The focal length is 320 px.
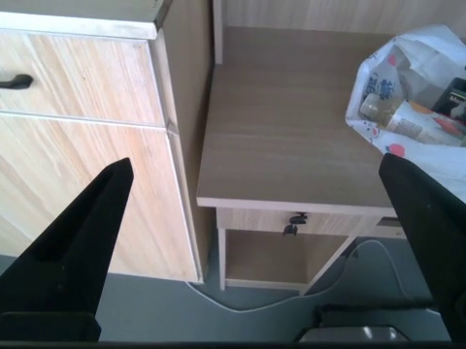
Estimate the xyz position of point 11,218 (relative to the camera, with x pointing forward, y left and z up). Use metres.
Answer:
(0.766, 0.538, -0.107)

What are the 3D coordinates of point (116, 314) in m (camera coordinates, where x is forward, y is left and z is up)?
(1.049, 0.388, -0.464)

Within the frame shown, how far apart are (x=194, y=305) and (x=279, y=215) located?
672 mm

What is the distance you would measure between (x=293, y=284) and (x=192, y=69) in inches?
30.46

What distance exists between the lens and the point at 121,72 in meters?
0.366

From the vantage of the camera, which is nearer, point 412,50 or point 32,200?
point 412,50

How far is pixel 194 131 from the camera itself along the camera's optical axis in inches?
22.92

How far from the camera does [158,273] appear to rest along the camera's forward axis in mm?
1006

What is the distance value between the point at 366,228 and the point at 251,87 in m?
0.348

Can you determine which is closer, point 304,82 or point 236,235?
point 304,82

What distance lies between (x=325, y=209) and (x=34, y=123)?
0.452 metres

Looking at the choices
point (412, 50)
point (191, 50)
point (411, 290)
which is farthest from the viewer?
point (411, 290)

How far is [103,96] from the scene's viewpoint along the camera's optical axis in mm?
399

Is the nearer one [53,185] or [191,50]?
[191,50]

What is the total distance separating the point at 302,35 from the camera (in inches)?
30.08

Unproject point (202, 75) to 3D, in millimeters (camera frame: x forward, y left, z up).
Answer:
(613, 57, 184)

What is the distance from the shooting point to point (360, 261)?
1195 millimetres

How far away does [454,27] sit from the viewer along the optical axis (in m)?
0.762

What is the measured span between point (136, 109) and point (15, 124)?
19.9 cm

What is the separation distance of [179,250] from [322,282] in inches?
22.91

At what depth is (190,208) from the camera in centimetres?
62.8

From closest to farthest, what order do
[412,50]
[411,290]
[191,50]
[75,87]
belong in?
1. [75,87]
2. [191,50]
3. [412,50]
4. [411,290]

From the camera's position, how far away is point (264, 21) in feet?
2.486
